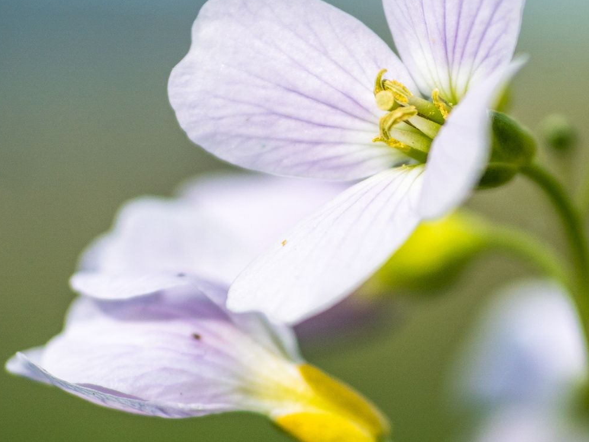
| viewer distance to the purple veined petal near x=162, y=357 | 0.05 metres. |
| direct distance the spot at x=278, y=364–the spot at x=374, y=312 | 0.02 metres. |
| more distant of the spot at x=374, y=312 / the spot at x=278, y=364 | The spot at x=374, y=312. |
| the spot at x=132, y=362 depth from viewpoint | 0.05 metres. |
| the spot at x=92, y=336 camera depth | 0.05 metres. |
